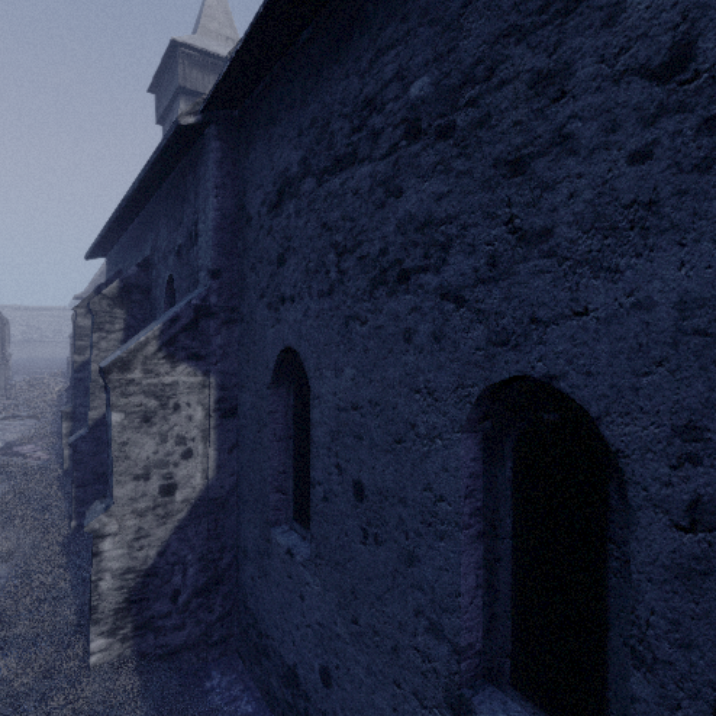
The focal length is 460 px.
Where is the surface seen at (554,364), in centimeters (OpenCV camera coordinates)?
(98, 3, 241)

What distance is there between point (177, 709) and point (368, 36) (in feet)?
22.3

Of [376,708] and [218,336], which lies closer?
[376,708]

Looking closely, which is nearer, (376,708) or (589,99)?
(589,99)

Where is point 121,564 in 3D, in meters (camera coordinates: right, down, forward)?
(-2.89, 2.50, 5.56)

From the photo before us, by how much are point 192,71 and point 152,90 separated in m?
3.94

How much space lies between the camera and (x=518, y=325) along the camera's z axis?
2574 millimetres

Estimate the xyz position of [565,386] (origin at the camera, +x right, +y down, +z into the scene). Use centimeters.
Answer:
(102, 13, 236)

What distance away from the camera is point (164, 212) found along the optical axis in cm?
825

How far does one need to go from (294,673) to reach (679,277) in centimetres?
507

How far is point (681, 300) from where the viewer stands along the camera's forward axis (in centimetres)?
195

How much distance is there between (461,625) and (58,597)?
23.3ft

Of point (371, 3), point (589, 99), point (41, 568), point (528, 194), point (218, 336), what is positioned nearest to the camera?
point (589, 99)

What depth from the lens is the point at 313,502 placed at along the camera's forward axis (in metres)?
4.51

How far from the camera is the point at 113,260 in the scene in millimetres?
14678

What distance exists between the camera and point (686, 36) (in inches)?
74.4

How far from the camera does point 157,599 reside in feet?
19.1

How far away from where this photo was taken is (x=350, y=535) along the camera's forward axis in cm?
400

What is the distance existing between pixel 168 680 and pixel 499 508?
4.71 m

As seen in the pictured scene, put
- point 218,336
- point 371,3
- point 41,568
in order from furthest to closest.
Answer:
1. point 41,568
2. point 218,336
3. point 371,3

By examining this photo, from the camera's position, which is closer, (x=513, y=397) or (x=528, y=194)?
(x=528, y=194)

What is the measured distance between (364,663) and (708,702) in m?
2.59

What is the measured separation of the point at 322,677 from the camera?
14.6ft
